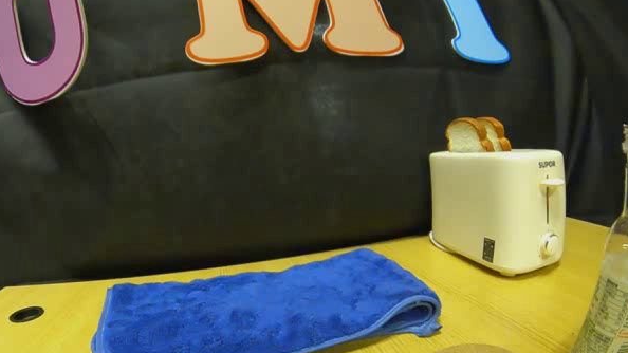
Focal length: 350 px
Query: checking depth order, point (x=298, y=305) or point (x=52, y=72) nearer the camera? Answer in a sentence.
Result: Pretty sure it's point (x=298, y=305).
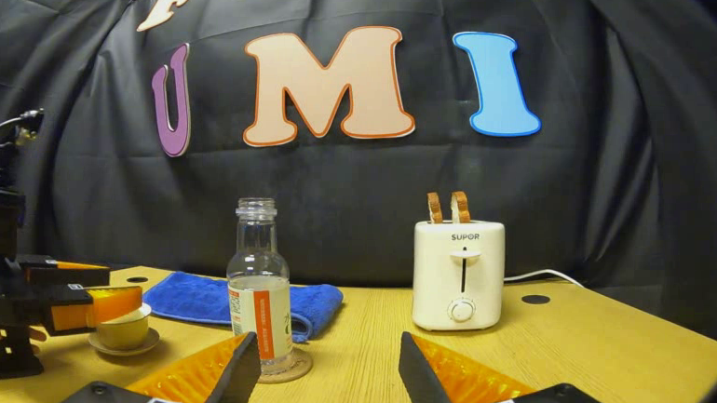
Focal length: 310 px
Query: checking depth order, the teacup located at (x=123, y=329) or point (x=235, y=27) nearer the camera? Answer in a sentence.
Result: Pretty sure it's the teacup located at (x=123, y=329).
